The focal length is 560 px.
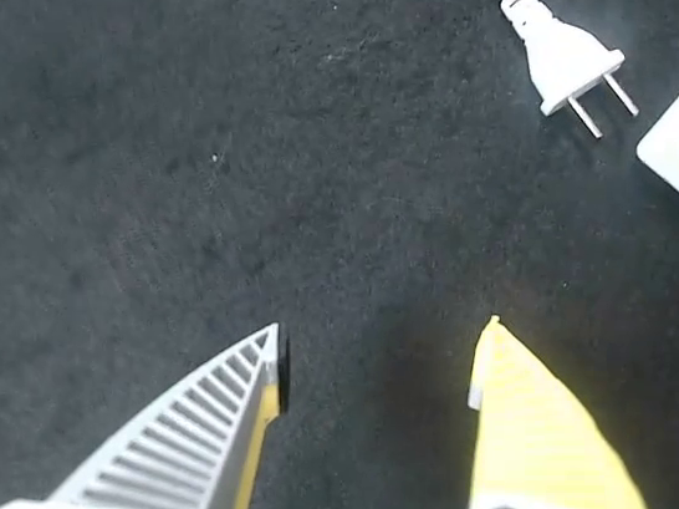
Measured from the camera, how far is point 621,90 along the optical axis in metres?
0.17

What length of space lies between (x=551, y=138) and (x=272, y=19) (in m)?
0.10

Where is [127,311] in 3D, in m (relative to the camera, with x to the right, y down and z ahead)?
(-0.066, 0.018, 0.175)

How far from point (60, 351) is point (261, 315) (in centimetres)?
6.4

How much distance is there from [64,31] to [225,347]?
11.8cm

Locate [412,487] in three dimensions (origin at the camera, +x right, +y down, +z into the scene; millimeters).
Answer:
(21, 69, 169)

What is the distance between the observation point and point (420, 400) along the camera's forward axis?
6.74 inches

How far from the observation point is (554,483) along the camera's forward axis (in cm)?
8.4

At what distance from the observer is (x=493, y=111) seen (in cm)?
18.1

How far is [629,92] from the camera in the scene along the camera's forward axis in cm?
18.1

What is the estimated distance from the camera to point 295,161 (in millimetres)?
179

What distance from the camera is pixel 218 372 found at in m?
0.11

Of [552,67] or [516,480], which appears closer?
[516,480]

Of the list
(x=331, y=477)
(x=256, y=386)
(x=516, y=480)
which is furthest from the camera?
(x=331, y=477)

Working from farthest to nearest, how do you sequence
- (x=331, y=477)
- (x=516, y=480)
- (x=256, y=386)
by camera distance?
(x=331, y=477) → (x=256, y=386) → (x=516, y=480)

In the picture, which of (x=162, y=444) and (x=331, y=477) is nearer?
(x=162, y=444)

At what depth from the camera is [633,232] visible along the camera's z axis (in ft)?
0.58

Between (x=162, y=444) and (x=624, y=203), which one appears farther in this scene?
(x=624, y=203)

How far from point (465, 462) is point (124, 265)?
12.0 centimetres

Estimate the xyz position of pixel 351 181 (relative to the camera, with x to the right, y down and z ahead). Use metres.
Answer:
(0.004, -0.023, 0.179)

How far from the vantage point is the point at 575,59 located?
0.559 ft

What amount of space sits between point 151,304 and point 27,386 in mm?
46

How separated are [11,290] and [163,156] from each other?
0.06 m
